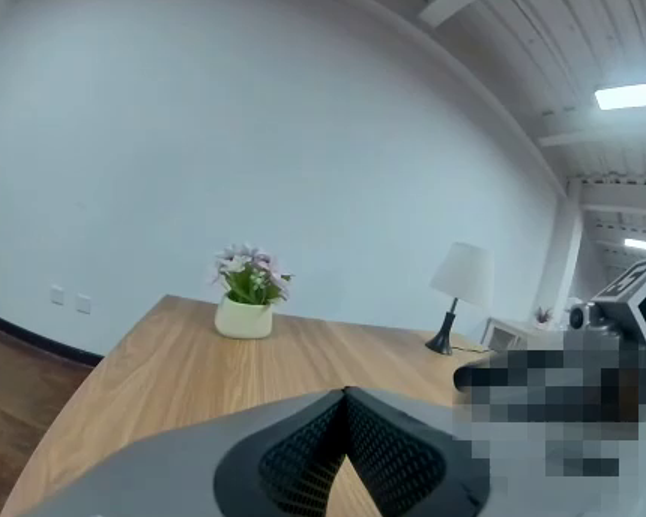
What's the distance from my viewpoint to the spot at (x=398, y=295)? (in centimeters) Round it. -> 145 centimeters
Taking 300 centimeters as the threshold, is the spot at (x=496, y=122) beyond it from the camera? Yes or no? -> no
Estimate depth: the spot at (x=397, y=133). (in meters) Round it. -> 1.25 meters
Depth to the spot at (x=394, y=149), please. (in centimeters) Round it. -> 127 centimeters
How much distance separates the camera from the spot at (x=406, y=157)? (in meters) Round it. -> 1.30 meters
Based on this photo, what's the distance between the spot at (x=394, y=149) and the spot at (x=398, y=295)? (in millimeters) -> 944 millimeters
